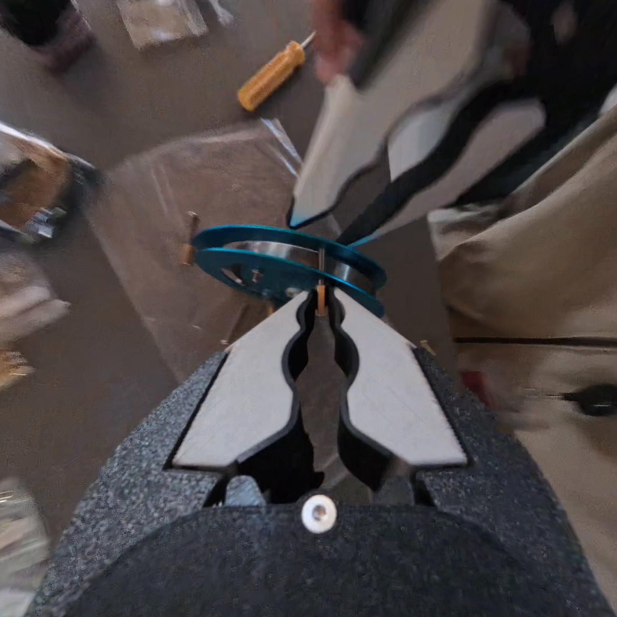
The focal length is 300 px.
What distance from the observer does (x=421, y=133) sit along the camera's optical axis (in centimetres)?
14.5

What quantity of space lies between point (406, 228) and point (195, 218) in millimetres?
182

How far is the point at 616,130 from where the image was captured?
233mm

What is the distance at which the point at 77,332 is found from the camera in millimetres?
236

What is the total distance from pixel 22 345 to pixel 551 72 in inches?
13.23

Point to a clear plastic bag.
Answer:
(206, 193)

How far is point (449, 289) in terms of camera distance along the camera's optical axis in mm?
339

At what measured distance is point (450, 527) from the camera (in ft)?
0.156

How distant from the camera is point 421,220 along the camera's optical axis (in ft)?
0.898

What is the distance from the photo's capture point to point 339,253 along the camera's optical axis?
145 millimetres

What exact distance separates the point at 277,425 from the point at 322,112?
0.285 m

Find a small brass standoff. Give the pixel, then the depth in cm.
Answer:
(320, 302), 13.7 cm

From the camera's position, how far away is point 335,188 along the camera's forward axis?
0.125 meters

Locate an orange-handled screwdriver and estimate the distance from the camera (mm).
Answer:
(271, 76), 255 mm

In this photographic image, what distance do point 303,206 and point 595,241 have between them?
242 millimetres

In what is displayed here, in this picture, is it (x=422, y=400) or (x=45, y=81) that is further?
(x=45, y=81)

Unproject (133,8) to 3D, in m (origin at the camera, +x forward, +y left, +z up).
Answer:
(0.258, 0.140, 0.241)

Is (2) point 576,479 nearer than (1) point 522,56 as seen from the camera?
No

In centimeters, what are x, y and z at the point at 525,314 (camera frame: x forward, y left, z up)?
(27.6, -20.7, -0.6)

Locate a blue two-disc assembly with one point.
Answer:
[288,259]

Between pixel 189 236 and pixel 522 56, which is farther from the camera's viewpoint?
pixel 189 236
